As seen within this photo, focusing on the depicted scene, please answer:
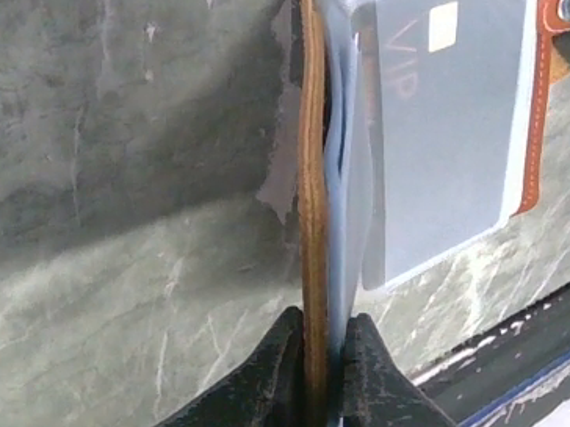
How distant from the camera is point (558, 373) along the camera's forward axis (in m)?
0.371

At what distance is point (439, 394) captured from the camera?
301 mm

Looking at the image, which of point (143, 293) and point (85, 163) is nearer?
point (85, 163)

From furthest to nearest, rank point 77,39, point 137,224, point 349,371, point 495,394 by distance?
point 495,394, point 137,224, point 77,39, point 349,371

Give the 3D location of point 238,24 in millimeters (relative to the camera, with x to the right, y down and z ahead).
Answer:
(-9, -40, 146)

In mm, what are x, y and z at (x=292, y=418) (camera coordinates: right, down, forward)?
(1, 29, 94)

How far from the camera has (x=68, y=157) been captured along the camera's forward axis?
0.462 ft

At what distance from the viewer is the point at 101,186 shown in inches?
5.86

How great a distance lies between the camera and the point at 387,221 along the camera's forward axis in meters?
0.187

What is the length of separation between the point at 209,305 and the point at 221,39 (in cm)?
7.4

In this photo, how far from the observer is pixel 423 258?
0.204 metres

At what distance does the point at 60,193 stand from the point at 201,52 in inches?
1.61

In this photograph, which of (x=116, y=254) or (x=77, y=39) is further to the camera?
(x=116, y=254)

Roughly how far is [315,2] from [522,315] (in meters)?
0.216

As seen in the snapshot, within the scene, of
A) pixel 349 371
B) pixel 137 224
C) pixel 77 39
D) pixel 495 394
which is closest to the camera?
pixel 349 371

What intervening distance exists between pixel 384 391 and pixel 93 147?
81mm

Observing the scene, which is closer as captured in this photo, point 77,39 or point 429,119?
point 77,39

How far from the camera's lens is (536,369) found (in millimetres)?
359

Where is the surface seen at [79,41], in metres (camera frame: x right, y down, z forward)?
(-0.037, -0.032, 0.130)

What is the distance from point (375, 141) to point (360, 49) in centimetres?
2.5

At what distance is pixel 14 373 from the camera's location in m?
0.161

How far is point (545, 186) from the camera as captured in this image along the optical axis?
0.851 feet

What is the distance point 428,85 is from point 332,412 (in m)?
0.090
